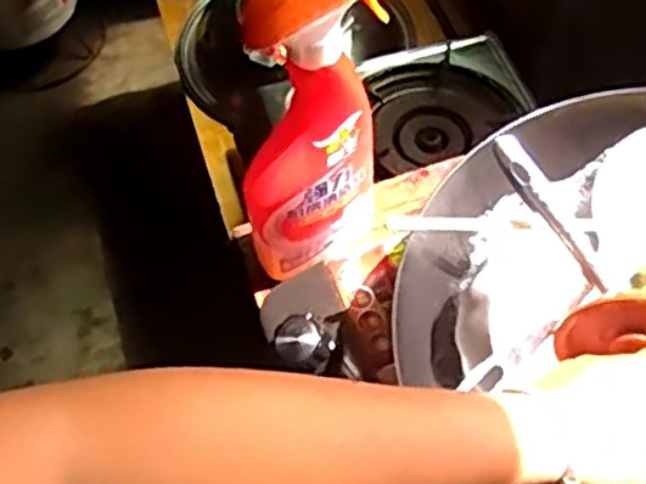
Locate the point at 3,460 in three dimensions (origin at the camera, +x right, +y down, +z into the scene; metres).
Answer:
(-0.098, 0.067, 0.264)

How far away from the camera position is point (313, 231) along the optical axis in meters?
0.614

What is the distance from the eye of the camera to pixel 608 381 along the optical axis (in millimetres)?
415

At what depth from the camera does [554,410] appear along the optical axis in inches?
15.31

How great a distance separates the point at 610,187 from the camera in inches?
21.76

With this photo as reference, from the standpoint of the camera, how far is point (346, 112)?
54.7 centimetres

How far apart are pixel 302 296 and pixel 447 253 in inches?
4.19

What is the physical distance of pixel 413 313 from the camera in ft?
1.650

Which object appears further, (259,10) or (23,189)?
(23,189)

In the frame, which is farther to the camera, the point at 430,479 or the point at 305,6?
the point at 305,6

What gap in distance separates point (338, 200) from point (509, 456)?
0.283 m

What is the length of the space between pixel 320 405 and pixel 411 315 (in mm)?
183

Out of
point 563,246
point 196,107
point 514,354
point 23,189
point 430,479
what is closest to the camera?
point 430,479

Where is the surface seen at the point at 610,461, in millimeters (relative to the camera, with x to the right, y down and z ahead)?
(133, 102, 394)

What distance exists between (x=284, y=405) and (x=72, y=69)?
1.689 metres

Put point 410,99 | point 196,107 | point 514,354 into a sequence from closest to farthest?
point 514,354 < point 410,99 < point 196,107

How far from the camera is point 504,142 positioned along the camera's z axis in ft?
1.608

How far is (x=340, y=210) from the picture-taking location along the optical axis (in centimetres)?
61.5

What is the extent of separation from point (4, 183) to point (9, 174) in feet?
0.065

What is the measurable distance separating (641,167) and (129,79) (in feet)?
4.840

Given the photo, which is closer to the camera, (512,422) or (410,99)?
(512,422)

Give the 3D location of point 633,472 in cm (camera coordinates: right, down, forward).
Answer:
(14.7, 10.9, 40.1)

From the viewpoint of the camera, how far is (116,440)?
11.24 inches
